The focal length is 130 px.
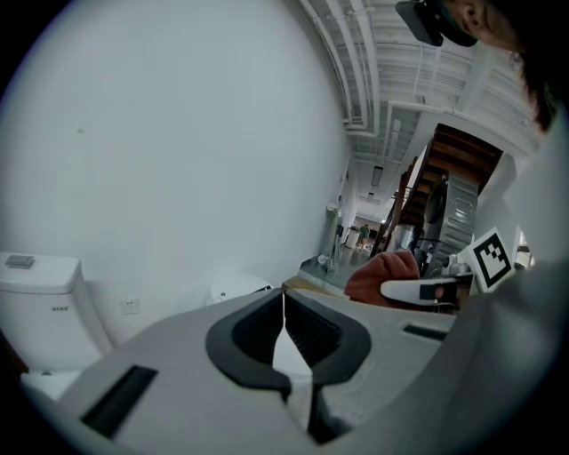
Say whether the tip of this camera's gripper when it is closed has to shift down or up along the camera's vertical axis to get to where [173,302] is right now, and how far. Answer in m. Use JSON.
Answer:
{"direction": "down", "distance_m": 0.306}

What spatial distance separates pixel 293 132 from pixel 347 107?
1.36 meters

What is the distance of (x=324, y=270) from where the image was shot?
1872 mm

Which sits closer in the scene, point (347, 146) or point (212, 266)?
point (212, 266)

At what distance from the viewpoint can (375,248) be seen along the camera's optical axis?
3931mm

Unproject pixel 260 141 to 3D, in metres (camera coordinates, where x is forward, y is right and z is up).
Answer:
(0.636, -0.124, 0.449)

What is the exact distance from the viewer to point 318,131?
110.1 centimetres

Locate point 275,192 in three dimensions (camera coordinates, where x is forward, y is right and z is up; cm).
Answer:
(87.3, -5.6, 22.6)

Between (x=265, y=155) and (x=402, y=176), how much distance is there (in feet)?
11.55

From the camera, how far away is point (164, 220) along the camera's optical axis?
0.39 metres

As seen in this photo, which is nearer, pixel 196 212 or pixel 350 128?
pixel 196 212

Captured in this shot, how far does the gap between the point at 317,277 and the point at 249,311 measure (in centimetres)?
169.9

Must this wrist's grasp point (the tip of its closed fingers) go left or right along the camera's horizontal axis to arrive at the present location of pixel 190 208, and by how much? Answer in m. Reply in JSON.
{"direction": "left", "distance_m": 0.378}

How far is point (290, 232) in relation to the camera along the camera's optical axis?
3.955ft

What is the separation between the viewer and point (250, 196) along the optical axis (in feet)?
2.33

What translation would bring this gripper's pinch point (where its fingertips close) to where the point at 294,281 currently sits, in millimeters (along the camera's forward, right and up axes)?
(1420, 125, -604)

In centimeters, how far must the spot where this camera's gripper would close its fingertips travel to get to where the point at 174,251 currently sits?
56.8

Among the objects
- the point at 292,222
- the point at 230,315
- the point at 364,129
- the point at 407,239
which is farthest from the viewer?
the point at 407,239

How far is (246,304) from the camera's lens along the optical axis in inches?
3.10

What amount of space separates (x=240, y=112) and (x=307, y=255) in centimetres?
166.9

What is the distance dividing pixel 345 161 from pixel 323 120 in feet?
3.94

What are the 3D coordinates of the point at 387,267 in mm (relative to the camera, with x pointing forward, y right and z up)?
(158, 147, -58)

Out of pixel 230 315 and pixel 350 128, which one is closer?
pixel 230 315

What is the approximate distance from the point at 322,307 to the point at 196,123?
0.62 m

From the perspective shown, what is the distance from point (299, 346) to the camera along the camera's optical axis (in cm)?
8.1

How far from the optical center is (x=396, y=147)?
6.052 ft

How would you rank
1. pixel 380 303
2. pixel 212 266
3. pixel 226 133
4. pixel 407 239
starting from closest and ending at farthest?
pixel 380 303
pixel 226 133
pixel 212 266
pixel 407 239
